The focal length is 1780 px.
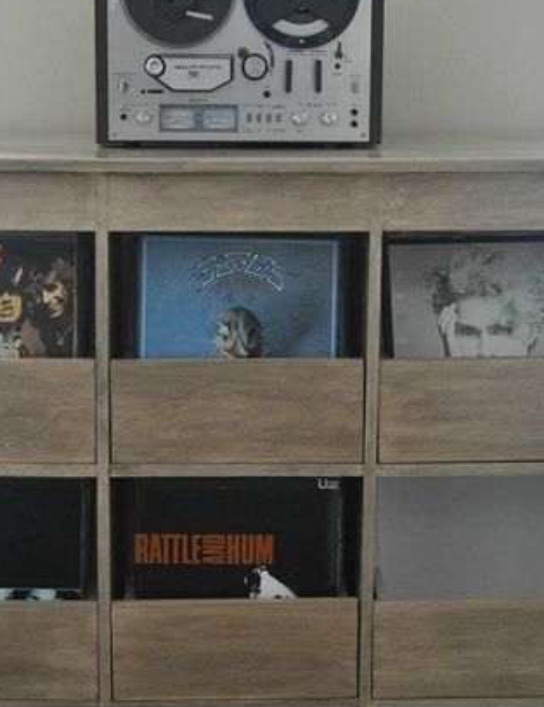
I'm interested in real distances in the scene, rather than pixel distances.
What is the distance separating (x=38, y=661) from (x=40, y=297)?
48 cm

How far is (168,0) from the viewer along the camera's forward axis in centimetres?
228

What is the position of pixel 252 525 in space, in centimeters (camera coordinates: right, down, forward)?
(-3, 23, 237)

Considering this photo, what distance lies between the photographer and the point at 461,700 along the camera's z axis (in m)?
2.37

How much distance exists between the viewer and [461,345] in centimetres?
235

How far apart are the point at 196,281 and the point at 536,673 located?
2.26 feet

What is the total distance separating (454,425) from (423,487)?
21 cm

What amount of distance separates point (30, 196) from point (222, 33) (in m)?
0.32

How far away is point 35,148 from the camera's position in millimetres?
2396

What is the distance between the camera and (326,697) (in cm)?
236

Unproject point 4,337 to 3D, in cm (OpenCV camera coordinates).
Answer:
(-35, -2, 232)

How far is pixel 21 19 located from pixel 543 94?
30.4 inches

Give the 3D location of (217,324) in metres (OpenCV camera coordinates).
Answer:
(-0.07, -0.04, 2.33)

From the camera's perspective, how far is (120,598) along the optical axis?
7.91 ft

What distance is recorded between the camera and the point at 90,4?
2.60 m

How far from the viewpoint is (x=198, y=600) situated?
234 centimetres

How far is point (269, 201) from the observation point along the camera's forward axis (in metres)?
2.26

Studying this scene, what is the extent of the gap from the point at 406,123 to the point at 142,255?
0.52 meters
